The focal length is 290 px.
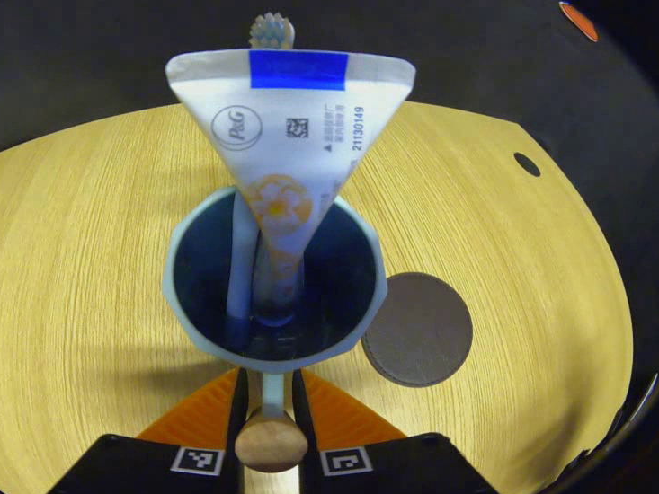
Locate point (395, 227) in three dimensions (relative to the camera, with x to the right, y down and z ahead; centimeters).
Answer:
(6.5, -2.1, 27.9)

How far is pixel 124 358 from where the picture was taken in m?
0.164

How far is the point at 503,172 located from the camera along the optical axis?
390 millimetres

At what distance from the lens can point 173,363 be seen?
0.175 metres

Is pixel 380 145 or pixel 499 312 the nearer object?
pixel 499 312

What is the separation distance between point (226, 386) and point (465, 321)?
0.213m

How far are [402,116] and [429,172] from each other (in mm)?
140

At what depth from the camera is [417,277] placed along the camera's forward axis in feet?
0.825

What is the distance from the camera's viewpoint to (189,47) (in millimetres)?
228

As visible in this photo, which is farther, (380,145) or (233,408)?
(380,145)

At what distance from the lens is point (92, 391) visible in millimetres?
140

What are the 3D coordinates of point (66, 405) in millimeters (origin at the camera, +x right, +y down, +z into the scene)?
(-202, 152, 123)

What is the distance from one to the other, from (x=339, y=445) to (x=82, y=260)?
0.890 ft

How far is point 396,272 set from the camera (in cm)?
25.2

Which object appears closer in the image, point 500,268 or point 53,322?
point 53,322

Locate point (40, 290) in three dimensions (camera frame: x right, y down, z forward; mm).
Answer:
(-267, 48, 166)

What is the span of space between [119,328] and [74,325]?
0.048 metres

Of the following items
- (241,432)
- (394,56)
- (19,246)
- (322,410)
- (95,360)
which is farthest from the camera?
(394,56)

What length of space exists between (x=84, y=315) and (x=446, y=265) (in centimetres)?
33.7

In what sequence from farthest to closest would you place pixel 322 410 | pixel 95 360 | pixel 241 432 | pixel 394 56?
pixel 394 56 > pixel 95 360 > pixel 322 410 > pixel 241 432

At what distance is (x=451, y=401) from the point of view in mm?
198

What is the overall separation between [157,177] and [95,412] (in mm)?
275

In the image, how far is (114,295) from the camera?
189mm
